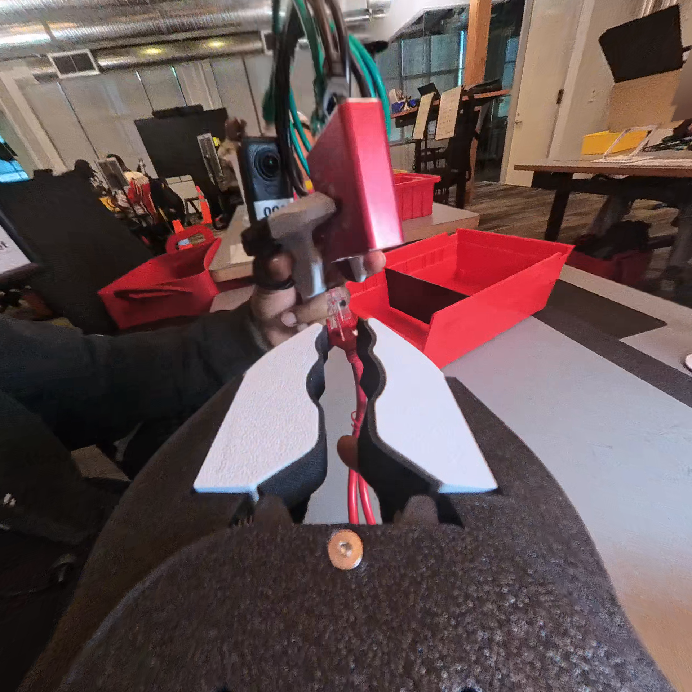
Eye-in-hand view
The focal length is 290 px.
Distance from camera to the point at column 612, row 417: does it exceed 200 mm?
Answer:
yep
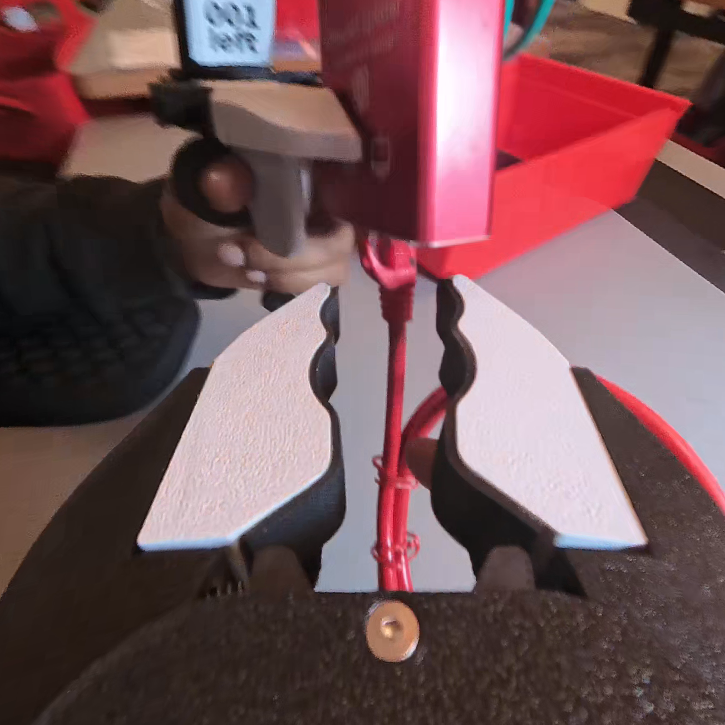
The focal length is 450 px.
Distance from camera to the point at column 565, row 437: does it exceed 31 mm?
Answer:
yep
